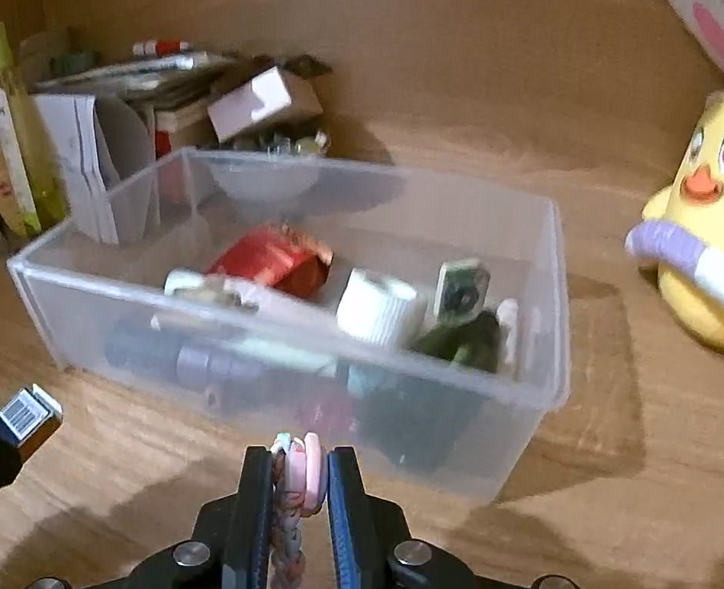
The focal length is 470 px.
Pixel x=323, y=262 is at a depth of 290 millimetres.
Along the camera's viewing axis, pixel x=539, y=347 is 188 millimetres out.
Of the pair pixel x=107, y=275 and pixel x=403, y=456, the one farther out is pixel x=107, y=275.
